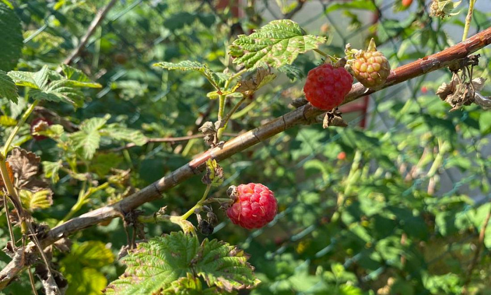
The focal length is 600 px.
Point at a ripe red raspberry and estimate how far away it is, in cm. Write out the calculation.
Location: (252, 206)
Edges: (228, 217), (274, 195)
Span in pixels = √((274 - 228)² + (217 - 195)²) = 51 px
Real span ≈ 1.9 cm
Depth = focal length × real span / span in pixels = 600 × 1.9 / 51 = 22.4 cm
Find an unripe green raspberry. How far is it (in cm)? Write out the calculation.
Location: (371, 67)
Edges: (372, 39), (373, 86)
Span in pixels = √((373 - 372)² + (86 - 39)²) = 47 px
Real span ≈ 1.7 cm
Depth = focal length × real span / span in pixels = 600 × 1.7 / 47 = 21.7 cm
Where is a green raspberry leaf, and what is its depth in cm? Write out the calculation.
Location: (273, 45)
Edges: (229, 53), (325, 38)
Span in pixels = √((325 - 229)² + (53 - 38)²) = 97 px
Real span ≈ 3.5 cm
Depth = focal length × real span / span in pixels = 600 × 3.5 / 97 = 21.6 cm
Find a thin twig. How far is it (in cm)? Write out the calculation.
Location: (168, 141)
Edges: (109, 150), (237, 133)
Span in pixels = √((237 - 109)² + (150 - 133)²) = 129 px
Real span ≈ 7.7 cm
Depth = focal length × real span / span in pixels = 600 × 7.7 / 129 = 35.8 cm
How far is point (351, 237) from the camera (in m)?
0.473
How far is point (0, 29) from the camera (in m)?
0.273
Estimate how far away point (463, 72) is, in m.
0.224
